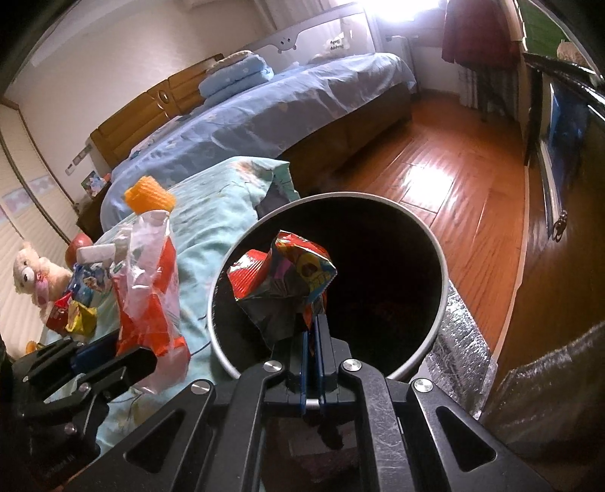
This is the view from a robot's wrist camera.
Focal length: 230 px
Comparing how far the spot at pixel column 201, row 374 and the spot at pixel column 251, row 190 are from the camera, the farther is the spot at pixel column 251, row 190.
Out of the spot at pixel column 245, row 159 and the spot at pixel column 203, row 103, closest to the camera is the spot at pixel column 245, row 159.
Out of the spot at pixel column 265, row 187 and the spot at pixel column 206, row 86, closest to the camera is the spot at pixel column 265, row 187.
